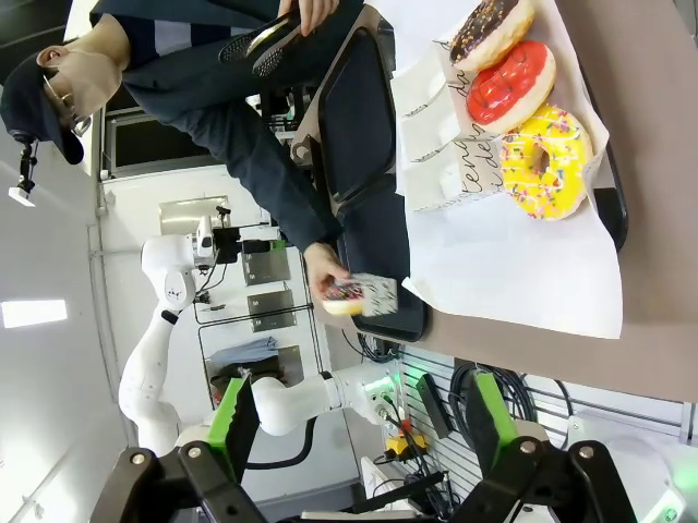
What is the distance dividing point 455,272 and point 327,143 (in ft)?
1.807

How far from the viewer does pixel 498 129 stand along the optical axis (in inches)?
11.34

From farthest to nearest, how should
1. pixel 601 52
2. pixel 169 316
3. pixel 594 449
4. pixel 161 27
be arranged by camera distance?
pixel 169 316, pixel 161 27, pixel 601 52, pixel 594 449

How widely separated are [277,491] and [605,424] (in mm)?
3078

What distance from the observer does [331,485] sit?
2985 mm

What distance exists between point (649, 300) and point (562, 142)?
0.448 ft

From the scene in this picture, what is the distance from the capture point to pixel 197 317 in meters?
2.971

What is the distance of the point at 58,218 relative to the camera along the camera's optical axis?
207.1 centimetres

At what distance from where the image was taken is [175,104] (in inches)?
27.91

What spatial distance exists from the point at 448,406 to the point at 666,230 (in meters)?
0.700

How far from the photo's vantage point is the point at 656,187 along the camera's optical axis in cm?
21.8

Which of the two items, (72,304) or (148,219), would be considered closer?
(72,304)

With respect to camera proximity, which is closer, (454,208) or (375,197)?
(454,208)

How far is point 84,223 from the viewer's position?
2.402 m

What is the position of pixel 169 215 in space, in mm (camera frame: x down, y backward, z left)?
(-436, -2942, 1453)

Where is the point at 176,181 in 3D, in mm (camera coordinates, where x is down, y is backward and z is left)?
(-725, -2990, 1432)

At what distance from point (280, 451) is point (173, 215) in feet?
6.681

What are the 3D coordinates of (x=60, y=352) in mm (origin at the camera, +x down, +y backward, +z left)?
(522, -1967, 1812)

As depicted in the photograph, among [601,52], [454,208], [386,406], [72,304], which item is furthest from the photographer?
[72,304]

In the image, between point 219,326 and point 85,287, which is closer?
point 85,287

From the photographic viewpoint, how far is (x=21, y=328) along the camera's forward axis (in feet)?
5.352

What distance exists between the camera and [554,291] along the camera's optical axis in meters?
0.306

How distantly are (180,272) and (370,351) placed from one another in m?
0.581
